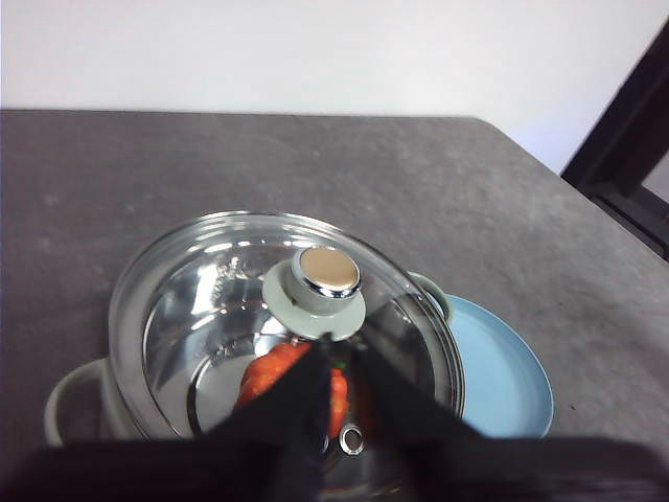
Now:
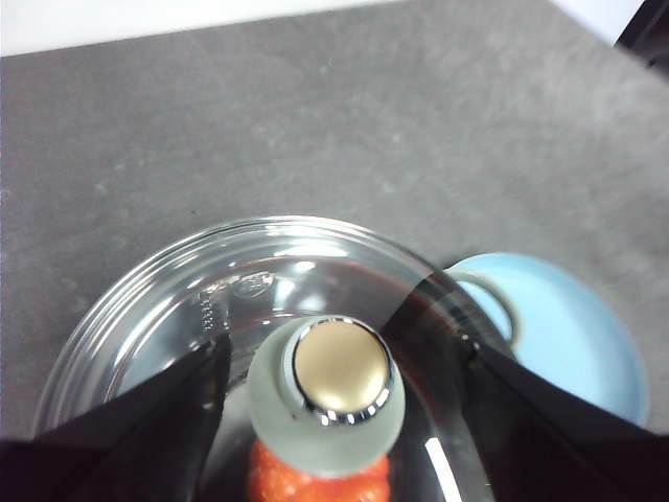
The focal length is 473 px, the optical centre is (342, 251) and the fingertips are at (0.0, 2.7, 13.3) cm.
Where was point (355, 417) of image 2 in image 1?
[336, 294]
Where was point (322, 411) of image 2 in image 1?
[316, 288]
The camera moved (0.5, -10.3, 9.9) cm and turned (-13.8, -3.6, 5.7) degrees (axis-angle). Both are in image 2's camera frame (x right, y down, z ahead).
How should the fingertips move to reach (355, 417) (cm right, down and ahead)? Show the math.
Same point in image 1: (336, 294)
Lens distortion: small
With the camera's turn undone = (336, 294) rotated by (13.8, 3.6, -5.7) degrees = (365, 178)
Shift in y = 178 - 417 = -239 px
Pixels from centre = 178 - 251 = -73 px
Depth = (focal length · move down - pixels from centre · move ahead) / shift = (473 · (-10.3) - (-73) · 9.9) / (-239) = (-4871.9 - (-722.7)) / (-239) = -4149.2 / (-239) = 17.4 cm
Right of the camera = (x - centre x) · depth / focal length = (355 - 342) · 17.4 / 473 = 0.5 cm
Down from the camera = (y - centre y) · depth / focal length = (417 - 251) · 17.4 / 473 = 6.1 cm
From the fingertips = (right, down, depth) - fingertips = (0.5, 6.1, 17.4) - (0.0, 2.7, 13.3) = (0.5, 3.4, 4.1) cm
Is that point where the fingertips would close? no
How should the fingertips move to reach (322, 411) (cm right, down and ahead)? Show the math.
Same point in image 1: (316, 288)
Lens distortion: small
With the camera's turn undone = (316, 288) rotated by (13.8, 3.6, -5.7) degrees = (344, 174)
Shift in y = 174 - 411 = -237 px
Pixels from centre = 174 - 251 = -77 px
Depth = (focal length · move down - pixels from centre · move ahead) / shift = (473 · (-10.3) - (-77) · 9.9) / (-237) = (-4871.9 - (-762.3)) / (-237) = -4109.6 / (-237) = 17.3 cm
Right of the camera = (x - centre x) · depth / focal length = (322 - 342) · 17.3 / 473 = -0.7 cm
Down from the camera = (y - centre y) · depth / focal length = (411 - 251) · 17.3 / 473 = 5.9 cm
From the fingertips = (right, down, depth) - fingertips = (-0.7, 5.9, 17.3) - (0.0, 2.7, 13.3) = (-0.7, 3.2, 4.0) cm
Is that point where the fingertips would close? no
